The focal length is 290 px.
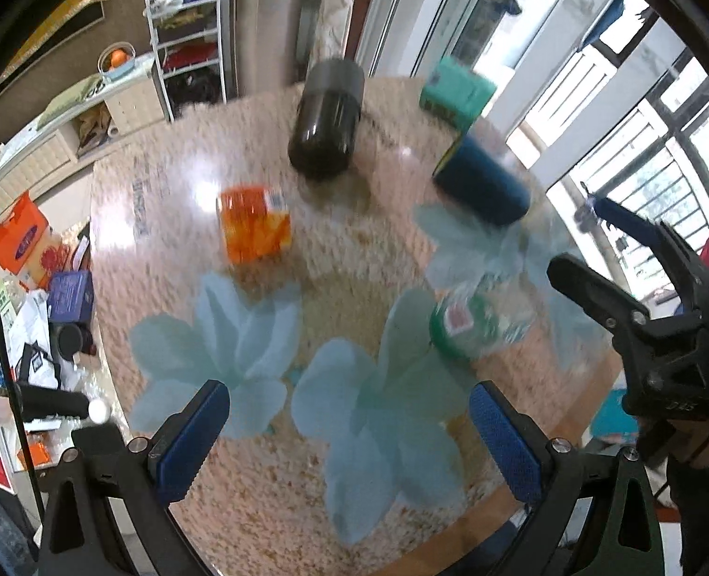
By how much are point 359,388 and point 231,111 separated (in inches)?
15.29

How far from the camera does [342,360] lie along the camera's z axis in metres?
0.244

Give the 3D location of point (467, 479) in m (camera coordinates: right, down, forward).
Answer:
(0.113, 0.188, 0.224)

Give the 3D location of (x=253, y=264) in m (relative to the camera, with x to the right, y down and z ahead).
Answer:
(-0.094, -0.023, 0.257)

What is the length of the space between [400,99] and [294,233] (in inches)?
12.24

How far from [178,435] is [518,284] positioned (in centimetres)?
35.8

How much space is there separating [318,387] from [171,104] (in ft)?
5.286

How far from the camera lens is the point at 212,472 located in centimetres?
18.6

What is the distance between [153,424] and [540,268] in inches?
18.79

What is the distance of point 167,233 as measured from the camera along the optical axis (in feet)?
0.815

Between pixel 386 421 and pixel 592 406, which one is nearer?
pixel 386 421

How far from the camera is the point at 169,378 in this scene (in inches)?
8.11

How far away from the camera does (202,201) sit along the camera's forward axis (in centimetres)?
26.8

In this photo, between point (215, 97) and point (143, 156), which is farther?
point (215, 97)

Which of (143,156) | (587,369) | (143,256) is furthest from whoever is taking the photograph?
(587,369)

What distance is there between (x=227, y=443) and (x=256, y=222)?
0.598ft

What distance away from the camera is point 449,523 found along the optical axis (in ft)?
0.671

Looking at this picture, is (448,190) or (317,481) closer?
(317,481)

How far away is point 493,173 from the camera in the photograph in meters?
0.284

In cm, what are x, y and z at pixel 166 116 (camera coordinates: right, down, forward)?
(-97.4, -91.0, 106.9)

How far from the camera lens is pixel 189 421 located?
7.6 centimetres

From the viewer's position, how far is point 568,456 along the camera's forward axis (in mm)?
55

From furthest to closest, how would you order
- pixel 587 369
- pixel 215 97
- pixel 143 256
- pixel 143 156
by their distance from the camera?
pixel 215 97
pixel 587 369
pixel 143 156
pixel 143 256
